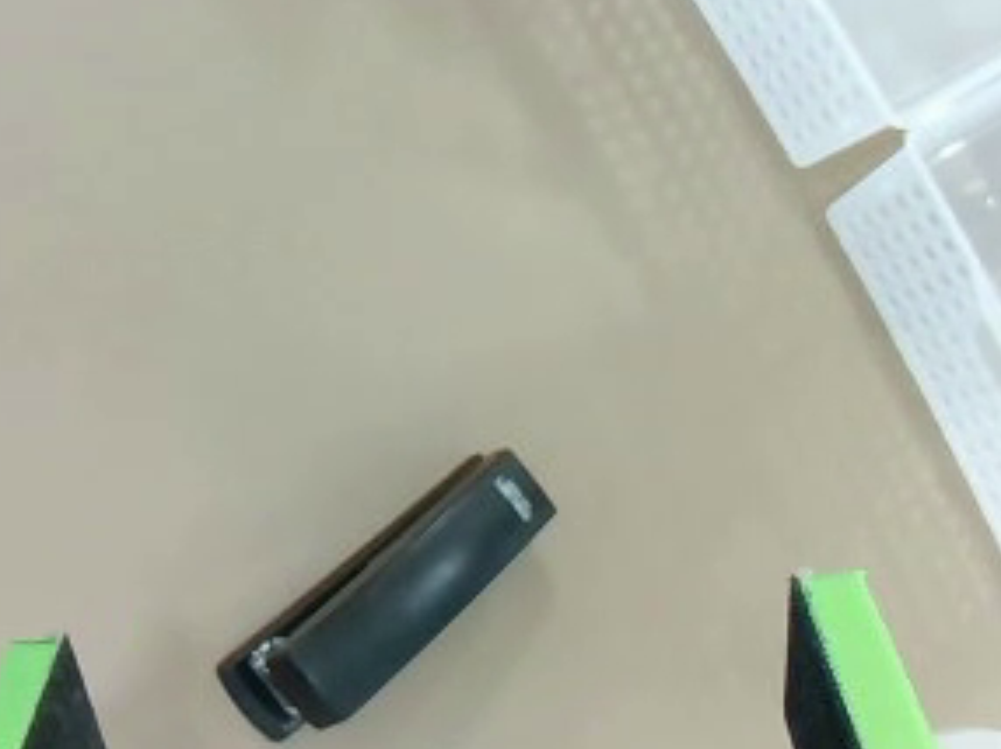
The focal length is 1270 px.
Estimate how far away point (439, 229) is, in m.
0.473
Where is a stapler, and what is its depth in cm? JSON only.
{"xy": [393, 635], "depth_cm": 37.3}
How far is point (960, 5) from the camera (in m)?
0.587
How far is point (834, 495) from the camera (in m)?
0.485
